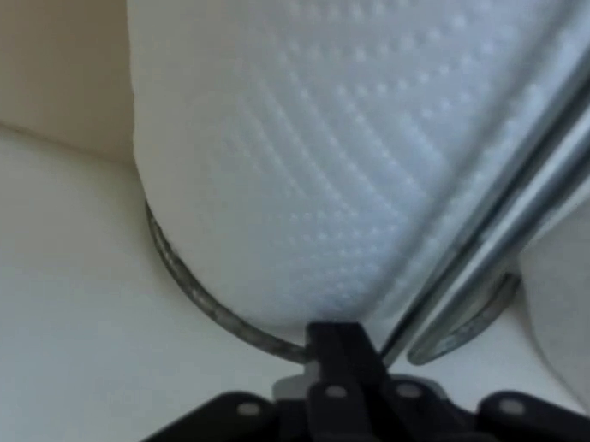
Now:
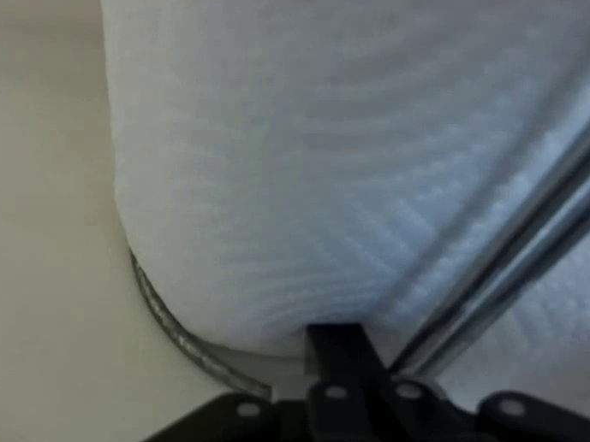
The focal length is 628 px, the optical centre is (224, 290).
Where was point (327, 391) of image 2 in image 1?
on the gripper
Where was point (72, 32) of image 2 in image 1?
out of view
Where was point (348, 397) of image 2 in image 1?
on the gripper
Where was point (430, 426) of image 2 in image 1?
on the gripper
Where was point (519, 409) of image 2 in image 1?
on the gripper
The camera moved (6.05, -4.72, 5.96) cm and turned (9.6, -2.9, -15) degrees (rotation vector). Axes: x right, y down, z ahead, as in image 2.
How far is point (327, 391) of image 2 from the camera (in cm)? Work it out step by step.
Match in image 1: it moves with the camera, so can't triangulate
Depth by eye ≈ 12.7 cm
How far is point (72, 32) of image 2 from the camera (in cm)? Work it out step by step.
Match in image 1: out of view, so can't triangulate
Depth by eye ≈ 24.9 cm
